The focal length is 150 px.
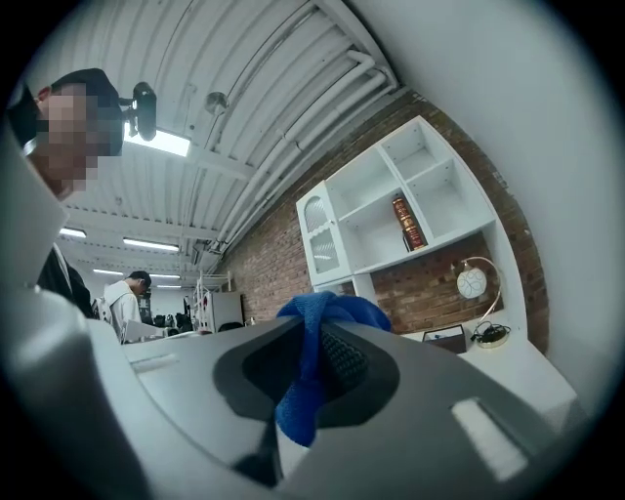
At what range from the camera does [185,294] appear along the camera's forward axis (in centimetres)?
378.5

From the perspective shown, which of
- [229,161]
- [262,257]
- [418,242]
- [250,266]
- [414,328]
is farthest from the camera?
[250,266]

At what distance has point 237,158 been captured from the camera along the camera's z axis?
1596 millimetres

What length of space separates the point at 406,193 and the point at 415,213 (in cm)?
10.5

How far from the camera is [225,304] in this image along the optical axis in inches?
87.25

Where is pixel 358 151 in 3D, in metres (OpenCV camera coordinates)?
(0.422, -0.844, 1.139)

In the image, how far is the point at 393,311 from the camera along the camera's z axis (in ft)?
2.783

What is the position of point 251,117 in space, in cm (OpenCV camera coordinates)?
(-61.5, -133.5, 116.5)

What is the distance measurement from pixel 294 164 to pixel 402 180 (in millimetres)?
1231

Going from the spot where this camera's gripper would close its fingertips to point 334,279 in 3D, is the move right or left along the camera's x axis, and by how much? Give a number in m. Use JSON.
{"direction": "right", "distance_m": 0.140}

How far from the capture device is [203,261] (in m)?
3.516

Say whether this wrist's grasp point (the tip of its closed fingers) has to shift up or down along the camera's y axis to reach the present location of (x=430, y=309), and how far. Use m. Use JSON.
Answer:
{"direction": "down", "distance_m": 0.313}

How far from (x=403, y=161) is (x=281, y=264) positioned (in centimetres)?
156.2

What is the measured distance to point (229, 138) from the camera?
1312mm

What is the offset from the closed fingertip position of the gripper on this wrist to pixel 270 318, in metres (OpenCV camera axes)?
(-0.534, 0.913, 1.726)

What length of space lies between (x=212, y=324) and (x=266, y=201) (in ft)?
6.905

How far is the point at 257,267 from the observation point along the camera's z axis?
2203 millimetres

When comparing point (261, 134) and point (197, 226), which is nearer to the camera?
point (261, 134)

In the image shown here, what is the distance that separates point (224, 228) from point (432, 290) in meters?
2.740

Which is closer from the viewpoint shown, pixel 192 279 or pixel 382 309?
pixel 382 309

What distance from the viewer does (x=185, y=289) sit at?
3.832m

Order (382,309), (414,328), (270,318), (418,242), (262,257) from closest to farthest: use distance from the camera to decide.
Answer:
1. (418,242)
2. (414,328)
3. (382,309)
4. (270,318)
5. (262,257)

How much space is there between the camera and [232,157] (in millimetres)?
1562

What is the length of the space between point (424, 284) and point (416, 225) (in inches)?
15.72

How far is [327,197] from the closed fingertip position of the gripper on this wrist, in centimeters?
89.0

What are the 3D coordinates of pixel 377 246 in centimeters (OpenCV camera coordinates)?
(42.8, -0.4, 90.6)

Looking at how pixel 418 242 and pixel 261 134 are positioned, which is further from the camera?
pixel 261 134
